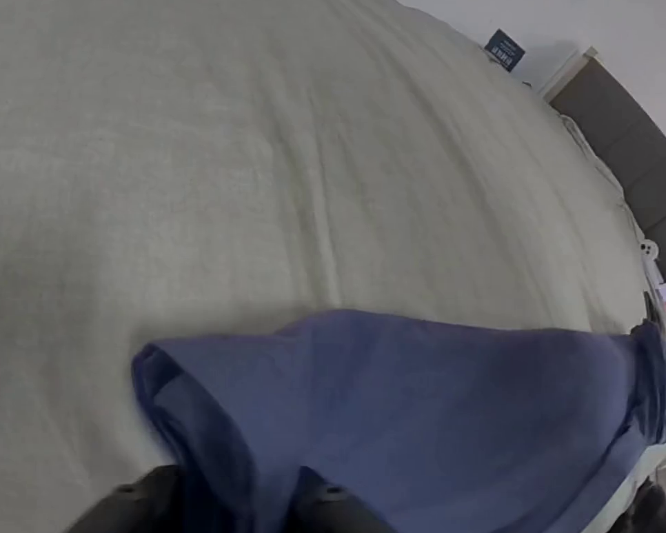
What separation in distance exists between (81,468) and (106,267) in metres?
0.07

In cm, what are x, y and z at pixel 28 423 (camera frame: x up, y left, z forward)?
(-4.2, 7.9, 7.6)

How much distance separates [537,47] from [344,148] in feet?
4.81

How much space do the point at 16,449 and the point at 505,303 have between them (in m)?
0.28

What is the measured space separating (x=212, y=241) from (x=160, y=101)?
0.284ft

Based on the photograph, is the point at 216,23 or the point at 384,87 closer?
the point at 216,23

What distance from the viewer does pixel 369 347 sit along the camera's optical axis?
0.16 meters

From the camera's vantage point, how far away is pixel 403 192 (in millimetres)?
248

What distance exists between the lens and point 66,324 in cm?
9.6

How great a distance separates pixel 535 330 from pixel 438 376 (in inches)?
4.93

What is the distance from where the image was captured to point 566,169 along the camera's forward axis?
2.386ft

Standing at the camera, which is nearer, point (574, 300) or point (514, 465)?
point (514, 465)

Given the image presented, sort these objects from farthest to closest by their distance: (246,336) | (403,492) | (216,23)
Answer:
(216,23) → (403,492) → (246,336)

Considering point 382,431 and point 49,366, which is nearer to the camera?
point 49,366

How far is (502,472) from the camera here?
193mm

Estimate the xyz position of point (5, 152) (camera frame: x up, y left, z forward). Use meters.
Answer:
(0.048, 0.121, 0.109)

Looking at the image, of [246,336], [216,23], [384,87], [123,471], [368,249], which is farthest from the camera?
[384,87]

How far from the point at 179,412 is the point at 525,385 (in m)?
0.22

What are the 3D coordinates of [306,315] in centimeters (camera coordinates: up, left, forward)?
(-1.9, 1.0, 15.2)

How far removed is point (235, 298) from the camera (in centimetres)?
13.7

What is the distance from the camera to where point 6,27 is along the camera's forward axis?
0.463ft

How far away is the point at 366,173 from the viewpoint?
23.5 centimetres

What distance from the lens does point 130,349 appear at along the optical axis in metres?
0.10
